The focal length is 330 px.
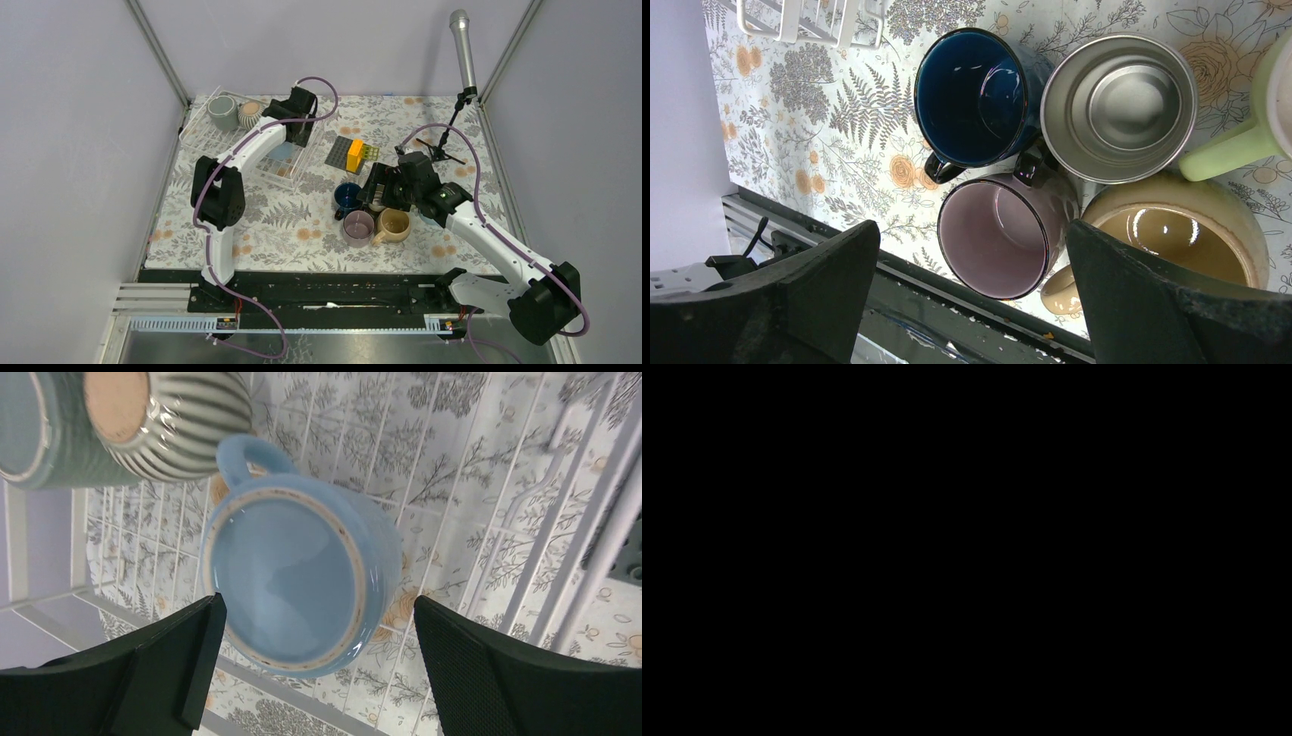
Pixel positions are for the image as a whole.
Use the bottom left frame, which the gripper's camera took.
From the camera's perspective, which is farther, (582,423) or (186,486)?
(186,486)

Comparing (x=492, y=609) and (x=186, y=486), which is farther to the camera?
(x=186, y=486)

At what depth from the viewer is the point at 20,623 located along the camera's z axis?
40.3cm

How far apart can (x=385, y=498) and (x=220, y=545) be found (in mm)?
146

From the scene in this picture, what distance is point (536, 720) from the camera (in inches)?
2.50

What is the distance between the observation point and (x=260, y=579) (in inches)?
6.24

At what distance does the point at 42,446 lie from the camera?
21.2 centimetres

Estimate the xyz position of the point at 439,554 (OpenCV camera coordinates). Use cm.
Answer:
(9.0, -0.3, 25.0)

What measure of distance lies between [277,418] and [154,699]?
0.831 ft

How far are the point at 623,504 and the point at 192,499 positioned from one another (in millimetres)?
351

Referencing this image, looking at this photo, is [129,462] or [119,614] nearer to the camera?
[129,462]

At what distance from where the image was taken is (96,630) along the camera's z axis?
1.461 ft

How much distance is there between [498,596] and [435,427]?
0.132 metres

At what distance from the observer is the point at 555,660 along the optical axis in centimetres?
7.4

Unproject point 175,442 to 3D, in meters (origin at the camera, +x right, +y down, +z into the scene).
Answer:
(-0.088, -0.069, 0.194)

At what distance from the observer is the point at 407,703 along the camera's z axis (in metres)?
0.280

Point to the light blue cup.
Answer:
(295, 593)

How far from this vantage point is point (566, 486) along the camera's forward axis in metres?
0.169
